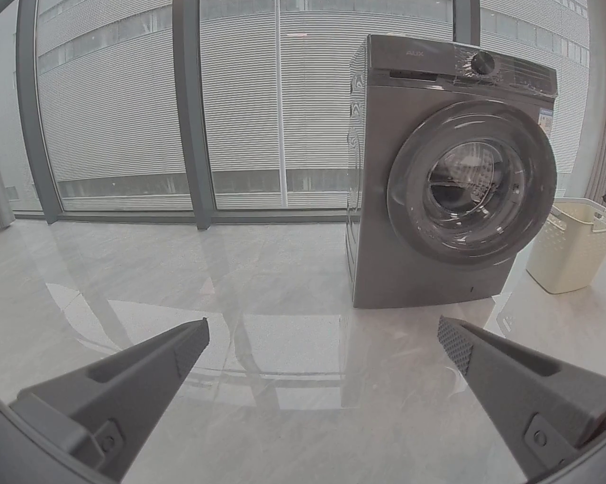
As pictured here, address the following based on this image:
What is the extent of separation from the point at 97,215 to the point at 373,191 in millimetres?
1947

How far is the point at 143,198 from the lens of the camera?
150.7 cm

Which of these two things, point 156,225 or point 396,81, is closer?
point 396,81

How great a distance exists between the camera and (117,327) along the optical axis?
0.782m

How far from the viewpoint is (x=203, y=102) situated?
1159mm

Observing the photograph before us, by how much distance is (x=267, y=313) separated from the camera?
0.866 meters

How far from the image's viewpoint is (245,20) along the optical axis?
0.922 m

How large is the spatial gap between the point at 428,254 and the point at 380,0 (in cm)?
125.9

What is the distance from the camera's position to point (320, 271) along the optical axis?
1.061 metres

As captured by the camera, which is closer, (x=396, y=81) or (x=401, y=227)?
(x=396, y=81)

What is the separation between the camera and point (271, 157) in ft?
4.365

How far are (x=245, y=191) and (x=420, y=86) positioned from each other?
1175mm

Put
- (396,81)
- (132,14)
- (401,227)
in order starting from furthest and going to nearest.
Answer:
(132,14)
(401,227)
(396,81)

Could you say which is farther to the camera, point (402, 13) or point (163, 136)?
point (163, 136)

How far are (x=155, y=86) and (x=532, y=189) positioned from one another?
179.6 cm

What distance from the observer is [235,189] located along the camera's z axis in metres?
1.445

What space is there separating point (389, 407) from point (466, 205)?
0.613 m

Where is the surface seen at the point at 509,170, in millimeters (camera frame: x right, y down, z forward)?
(596, -184, 547)

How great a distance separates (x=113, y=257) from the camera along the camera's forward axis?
3.823ft

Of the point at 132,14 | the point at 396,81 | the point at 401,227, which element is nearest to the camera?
the point at 396,81

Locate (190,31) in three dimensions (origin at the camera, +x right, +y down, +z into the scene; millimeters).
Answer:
(-588, -1010, 882)

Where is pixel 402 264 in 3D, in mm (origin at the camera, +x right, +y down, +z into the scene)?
(304, 76, 730)

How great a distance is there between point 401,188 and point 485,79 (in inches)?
13.97
